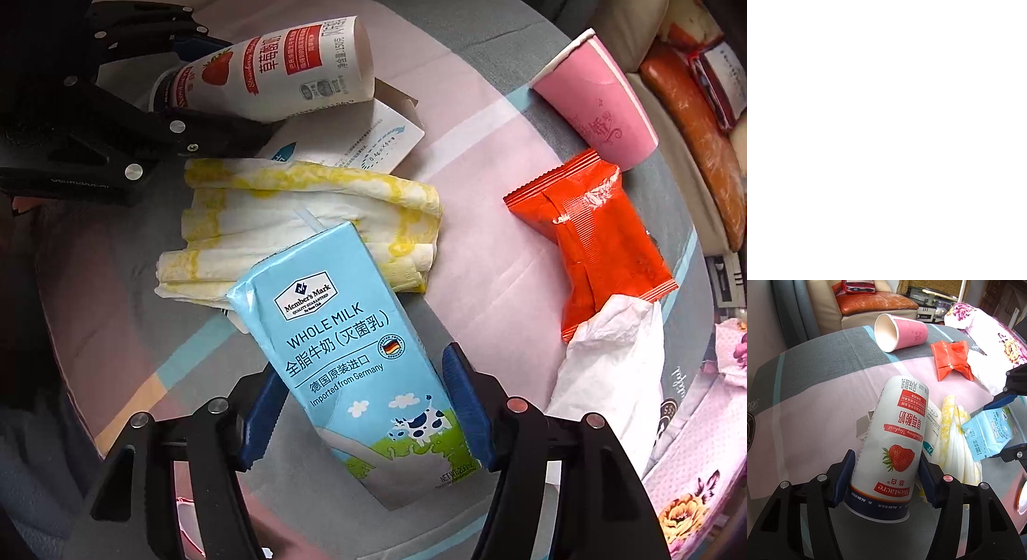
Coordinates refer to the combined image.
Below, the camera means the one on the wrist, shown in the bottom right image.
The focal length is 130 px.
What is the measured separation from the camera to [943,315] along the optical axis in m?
1.146

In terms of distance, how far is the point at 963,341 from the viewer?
199 mm

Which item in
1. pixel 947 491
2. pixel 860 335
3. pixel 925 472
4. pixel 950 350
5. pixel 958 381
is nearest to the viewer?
pixel 947 491

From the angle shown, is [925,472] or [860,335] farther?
[860,335]

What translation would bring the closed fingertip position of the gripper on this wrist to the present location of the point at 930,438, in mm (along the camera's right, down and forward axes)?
(49, -16, 2)

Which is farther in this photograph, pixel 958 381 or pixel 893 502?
pixel 958 381

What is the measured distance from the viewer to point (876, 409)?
10.5cm

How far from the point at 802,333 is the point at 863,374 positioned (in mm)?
704

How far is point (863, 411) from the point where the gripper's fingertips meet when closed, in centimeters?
6.2

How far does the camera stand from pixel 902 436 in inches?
3.46

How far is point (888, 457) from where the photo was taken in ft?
0.272

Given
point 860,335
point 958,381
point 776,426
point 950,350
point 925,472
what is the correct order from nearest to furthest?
1. point 925,472
2. point 776,426
3. point 950,350
4. point 958,381
5. point 860,335

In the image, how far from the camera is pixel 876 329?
21.3 cm

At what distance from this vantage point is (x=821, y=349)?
0.704 feet

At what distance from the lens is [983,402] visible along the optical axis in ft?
0.647

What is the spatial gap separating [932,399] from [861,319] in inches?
33.55

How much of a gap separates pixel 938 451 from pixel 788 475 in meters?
0.173

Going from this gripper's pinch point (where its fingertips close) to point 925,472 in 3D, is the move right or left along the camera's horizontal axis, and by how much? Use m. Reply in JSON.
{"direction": "right", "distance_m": 0.031}

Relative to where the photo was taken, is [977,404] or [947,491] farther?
[977,404]

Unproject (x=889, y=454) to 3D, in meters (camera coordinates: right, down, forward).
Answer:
(0.002, 0.022, 0.084)

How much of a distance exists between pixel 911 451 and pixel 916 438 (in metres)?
0.010

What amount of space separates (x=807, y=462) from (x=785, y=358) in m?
0.233

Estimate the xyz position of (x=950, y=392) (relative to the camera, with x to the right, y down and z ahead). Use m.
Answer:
(0.104, -0.044, 0.194)

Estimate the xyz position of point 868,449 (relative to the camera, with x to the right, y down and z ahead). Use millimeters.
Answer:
(-13, 20, 89)

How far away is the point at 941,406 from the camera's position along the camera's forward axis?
0.180 metres

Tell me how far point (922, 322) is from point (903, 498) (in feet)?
0.922

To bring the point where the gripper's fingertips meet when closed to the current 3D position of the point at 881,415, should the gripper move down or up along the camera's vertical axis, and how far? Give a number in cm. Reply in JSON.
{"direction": "up", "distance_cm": 3.8}
